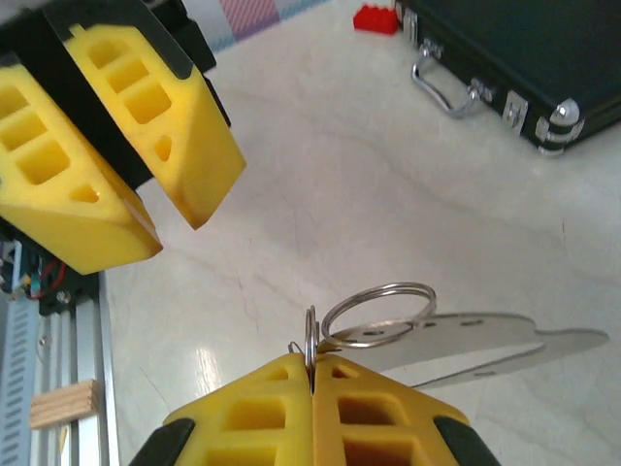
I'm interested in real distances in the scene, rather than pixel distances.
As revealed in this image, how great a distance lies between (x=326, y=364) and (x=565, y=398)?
28.5 centimetres

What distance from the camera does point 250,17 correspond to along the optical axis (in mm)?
661

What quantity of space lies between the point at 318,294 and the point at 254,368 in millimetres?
90

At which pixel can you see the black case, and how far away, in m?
(505, 49), 0.379 m

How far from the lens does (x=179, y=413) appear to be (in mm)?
67

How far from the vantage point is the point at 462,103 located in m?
0.442

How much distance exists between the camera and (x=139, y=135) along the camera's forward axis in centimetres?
9.3

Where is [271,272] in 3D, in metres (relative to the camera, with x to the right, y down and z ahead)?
(-0.036, 0.039, 0.393)

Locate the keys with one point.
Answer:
(485,335)

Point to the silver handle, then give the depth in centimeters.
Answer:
(441,92), 45.9 centimeters

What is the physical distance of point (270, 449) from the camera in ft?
0.191

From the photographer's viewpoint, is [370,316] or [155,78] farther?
[370,316]

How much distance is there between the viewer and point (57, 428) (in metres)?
0.363

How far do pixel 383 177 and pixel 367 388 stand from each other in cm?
36.5

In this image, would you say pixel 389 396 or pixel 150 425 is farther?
pixel 150 425

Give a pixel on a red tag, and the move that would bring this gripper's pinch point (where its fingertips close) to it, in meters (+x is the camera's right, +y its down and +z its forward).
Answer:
[374, 17], offset (0.095, -0.342, 0.445)

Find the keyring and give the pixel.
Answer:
[390, 288]

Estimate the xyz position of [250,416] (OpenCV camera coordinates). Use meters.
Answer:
(-0.011, 0.035, 0.072)

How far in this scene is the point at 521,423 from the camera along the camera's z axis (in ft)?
0.910

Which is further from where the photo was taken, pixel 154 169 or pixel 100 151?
pixel 100 151

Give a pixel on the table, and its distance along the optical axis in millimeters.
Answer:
[340,175], 434 millimeters

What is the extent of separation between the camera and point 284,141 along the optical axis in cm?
48.3

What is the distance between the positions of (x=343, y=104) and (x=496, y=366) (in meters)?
0.349
